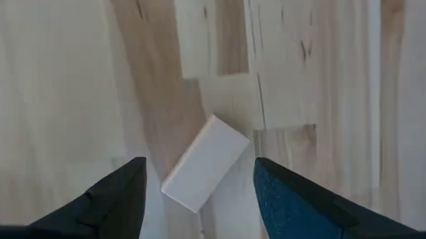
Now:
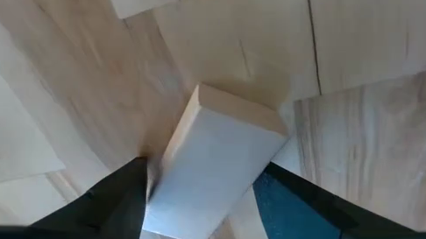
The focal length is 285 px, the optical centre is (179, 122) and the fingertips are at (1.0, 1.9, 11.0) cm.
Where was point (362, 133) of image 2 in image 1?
[285, 154]
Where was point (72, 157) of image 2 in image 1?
[133, 148]
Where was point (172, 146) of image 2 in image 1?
[195, 142]
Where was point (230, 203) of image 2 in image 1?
[215, 184]
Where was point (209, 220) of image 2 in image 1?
[201, 194]
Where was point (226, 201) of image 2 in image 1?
[213, 182]
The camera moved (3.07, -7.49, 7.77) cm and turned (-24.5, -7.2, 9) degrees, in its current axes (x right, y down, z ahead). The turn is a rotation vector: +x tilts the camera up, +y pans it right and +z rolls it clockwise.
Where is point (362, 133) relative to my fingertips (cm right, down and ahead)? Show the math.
In image 1: (285, 154)
Lens distortion: small
With the camera's turn undone = (285, 154) rotated by (24.5, 7.2, -9) degrees = (330, 4)
Shift in y = 4 - 133 = -129 px
Pixels from centre = 4 - 122 = -118 px
Depth = (focal length · move down - pixels from centre · move ahead) / shift = (285 · (-7.49) - (-118) · 7.77) / (-129) = (-2134.65 - (-916.86)) / (-129) = -1217.79 / (-129) = 9.4 cm
Right of the camera = (x - centre x) · depth / focal length = (362 - 179) · 9.4 / 285 = 6.0 cm
Down from the camera = (y - centre y) · depth / focal length = (133 - 122) · 9.4 / 285 = 0.4 cm
Offset = (right, down, depth) - fingertips = (6.0, 0.4, 9.4) - (1.0, 1.9, 11.0) = (5.0, -1.5, -1.6) cm
Would the fingertips close on that exact spot? no
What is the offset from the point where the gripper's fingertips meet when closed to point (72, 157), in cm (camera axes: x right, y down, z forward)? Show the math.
In image 1: (133, 148)
Lens distortion: small
With the camera's turn undone = (133, 148) rotated by (24.5, 7.2, -9) degrees = (163, 28)
Shift in y = 28 - 157 = -129 px
Pixels from centre = 28 - 122 = -94 px
Depth = (focal length · move down - pixels from centre · move ahead) / shift = (285 · (-7.49) - (-94) · 7.77) / (-129) = (-2134.65 - (-730.38)) / (-129) = -1404.27 / (-129) = 10.9 cm
Right of the camera = (x - centre x) · depth / focal length = (72 - 179) · 10.9 / 285 = -4.1 cm
Down from the camera = (y - centre y) · depth / focal length = (157 - 122) · 10.9 / 285 = 1.3 cm
Offset = (right, down, depth) - fingertips = (-4.1, 1.3, 10.9) - (1.0, 1.9, 11.0) = (-5.1, -0.6, -0.1) cm
Would the fingertips close on that exact spot? no
